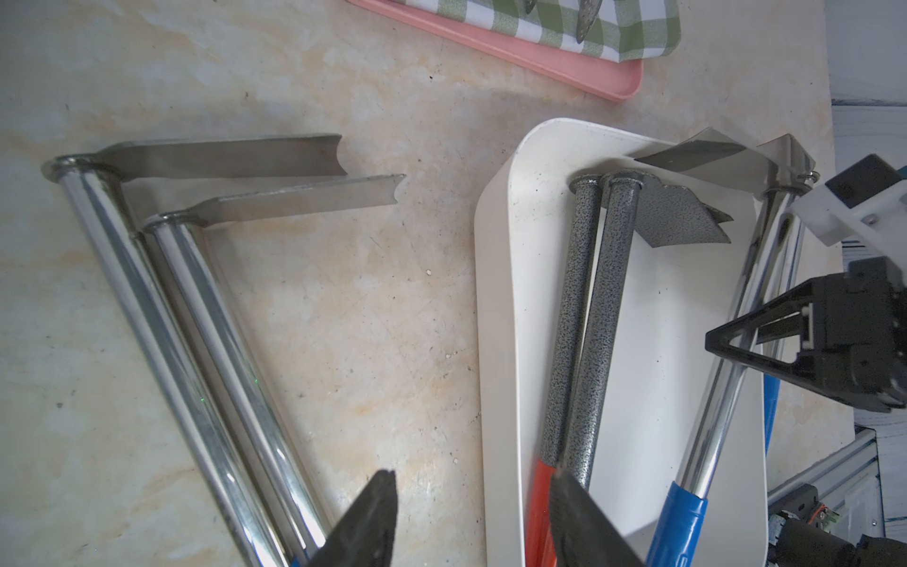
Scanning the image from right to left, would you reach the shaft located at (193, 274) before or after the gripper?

After.

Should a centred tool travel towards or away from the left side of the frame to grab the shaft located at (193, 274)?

Towards.

